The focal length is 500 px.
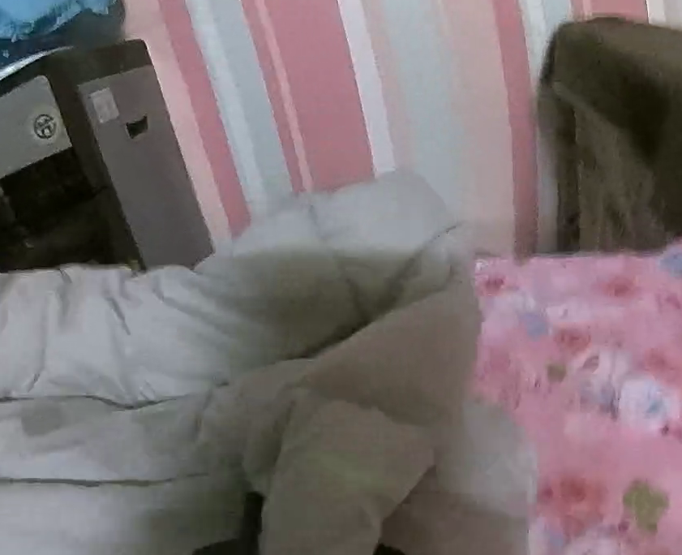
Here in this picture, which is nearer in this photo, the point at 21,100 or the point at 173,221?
the point at 21,100

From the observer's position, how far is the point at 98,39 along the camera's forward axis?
0.72m

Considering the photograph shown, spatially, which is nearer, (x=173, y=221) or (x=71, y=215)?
(x=71, y=215)

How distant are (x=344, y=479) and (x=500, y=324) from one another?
262 millimetres

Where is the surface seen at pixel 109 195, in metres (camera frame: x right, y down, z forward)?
(-0.298, -0.119, 0.602)

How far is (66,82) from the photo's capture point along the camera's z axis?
20.40 inches

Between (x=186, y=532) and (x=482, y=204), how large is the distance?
829mm

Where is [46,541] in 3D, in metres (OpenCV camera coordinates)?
(-0.098, 0.084, 0.127)

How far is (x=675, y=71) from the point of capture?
39.9 centimetres

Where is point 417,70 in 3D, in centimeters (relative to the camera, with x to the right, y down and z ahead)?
(12.8, -34.5, 76.9)

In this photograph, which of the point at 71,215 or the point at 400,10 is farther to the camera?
the point at 400,10

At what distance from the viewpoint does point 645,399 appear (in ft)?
0.80

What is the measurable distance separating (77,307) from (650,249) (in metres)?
0.56

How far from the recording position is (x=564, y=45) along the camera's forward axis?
642 millimetres

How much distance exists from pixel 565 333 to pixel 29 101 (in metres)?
0.61

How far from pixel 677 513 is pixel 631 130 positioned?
17.92 inches

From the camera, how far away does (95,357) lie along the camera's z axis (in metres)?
0.20

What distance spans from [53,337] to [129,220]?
1.604ft

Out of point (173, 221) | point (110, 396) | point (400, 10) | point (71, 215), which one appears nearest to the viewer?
point (110, 396)

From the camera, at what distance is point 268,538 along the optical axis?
0.275ft

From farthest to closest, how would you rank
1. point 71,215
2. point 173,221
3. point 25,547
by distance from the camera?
point 173,221 → point 71,215 → point 25,547

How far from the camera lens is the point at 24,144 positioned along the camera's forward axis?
0.53m

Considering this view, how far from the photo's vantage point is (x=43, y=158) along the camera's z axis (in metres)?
0.54
